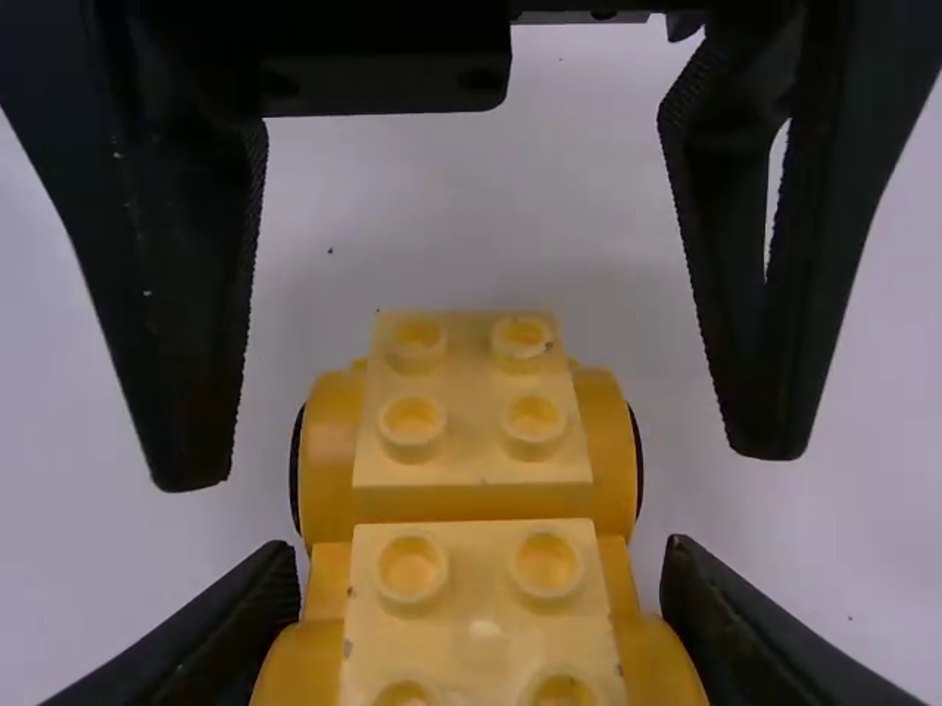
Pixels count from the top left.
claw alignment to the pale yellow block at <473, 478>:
Left: 0 cm; up: 2 cm
